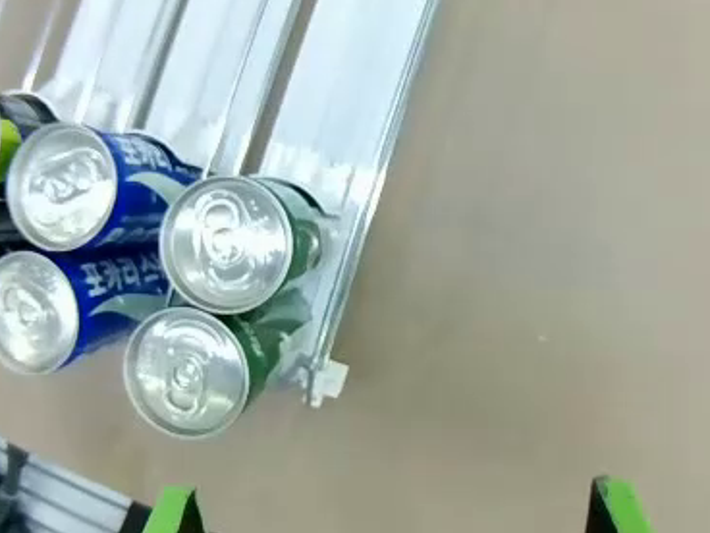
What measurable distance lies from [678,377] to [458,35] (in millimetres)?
234

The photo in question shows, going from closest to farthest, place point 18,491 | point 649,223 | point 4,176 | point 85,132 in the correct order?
1. point 85,132
2. point 4,176
3. point 649,223
4. point 18,491

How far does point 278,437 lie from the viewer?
410 mm

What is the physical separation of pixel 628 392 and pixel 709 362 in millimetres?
53

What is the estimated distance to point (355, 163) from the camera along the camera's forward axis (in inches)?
15.17

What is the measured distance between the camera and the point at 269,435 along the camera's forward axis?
41.0cm

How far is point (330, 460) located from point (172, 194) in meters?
0.185

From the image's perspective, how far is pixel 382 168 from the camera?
0.385 meters

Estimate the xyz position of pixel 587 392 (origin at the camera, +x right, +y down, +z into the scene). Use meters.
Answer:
(0.133, 0.073, 0.384)

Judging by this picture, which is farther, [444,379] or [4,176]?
[444,379]

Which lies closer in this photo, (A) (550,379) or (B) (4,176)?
(B) (4,176)

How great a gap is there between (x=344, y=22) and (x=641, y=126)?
0.178 meters

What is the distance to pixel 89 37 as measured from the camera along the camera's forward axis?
15.70 inches

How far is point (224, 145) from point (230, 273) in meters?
0.153

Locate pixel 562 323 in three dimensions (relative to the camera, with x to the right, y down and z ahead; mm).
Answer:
(116, 32, 383)

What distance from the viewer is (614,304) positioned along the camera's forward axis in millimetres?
378

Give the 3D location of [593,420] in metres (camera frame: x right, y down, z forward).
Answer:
(0.137, 0.089, 0.385)

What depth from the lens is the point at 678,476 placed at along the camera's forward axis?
38.0cm

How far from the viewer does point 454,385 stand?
394 mm

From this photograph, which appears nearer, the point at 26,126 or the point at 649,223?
the point at 26,126

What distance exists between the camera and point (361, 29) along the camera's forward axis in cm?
38.0

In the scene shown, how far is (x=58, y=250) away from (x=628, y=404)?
31.2 centimetres

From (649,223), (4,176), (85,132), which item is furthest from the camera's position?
(649,223)
